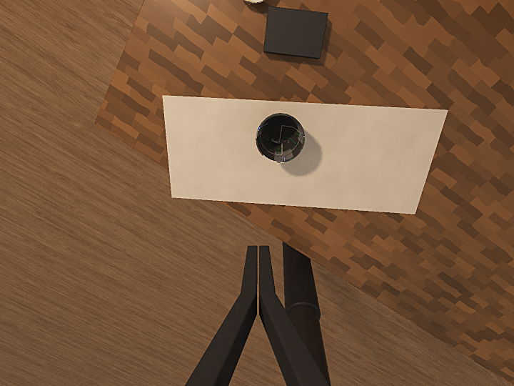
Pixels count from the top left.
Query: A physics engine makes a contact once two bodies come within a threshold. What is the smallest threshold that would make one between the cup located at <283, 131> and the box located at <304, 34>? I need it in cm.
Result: 9.4 centimetres
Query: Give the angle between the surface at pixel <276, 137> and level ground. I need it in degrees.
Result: 0°
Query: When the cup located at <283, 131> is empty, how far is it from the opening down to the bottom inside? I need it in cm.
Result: 8.4 centimetres
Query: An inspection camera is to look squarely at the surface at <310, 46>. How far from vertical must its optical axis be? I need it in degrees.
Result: 0°
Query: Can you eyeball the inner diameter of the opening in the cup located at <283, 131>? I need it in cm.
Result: 7.5 centimetres
